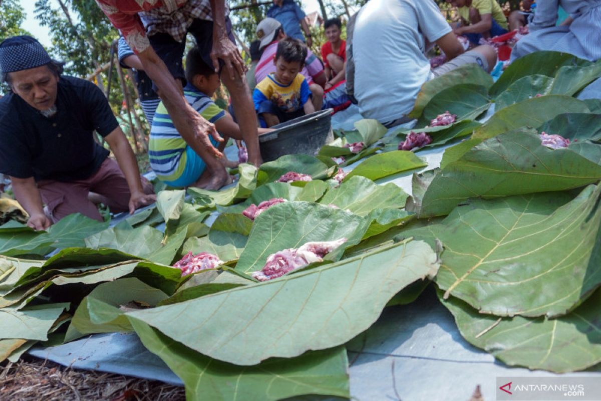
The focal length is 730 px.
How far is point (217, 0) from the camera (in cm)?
292.8
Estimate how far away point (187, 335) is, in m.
1.641
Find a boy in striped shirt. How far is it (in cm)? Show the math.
Location: (175, 145)
Edges: (174, 186), (200, 50)
Size in pixels = sqrt((200 - 174)^2 + (186 - 50)^2) = 138 px
Real size ≈ 62.1 cm
Distance from the camera = focal length * real size / size in pixels = 730 * 62.1 / 138 = 328.5 cm
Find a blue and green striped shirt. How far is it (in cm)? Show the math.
Location: (172, 140)
Edges: (154, 171), (201, 92)
Size in pixels = sqrt((201 - 154)^2 + (171 - 92)^2) = 92 px
Real size ≈ 41.3 cm
Distance from the camera = focal length * real size / size in pixels = 730 * 41.3 / 92 = 327.7 cm
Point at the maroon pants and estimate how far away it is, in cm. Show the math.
Location: (80, 190)
Edges: (42, 201), (149, 183)
Size in pixels = sqrt((149 - 42)^2 + (201 - 183)^2) = 109 px
Real size ≈ 51.4 cm
Distance from the camera = focal length * real size / size in pixels = 730 * 51.4 / 109 = 344.2 cm
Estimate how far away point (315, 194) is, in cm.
224.5
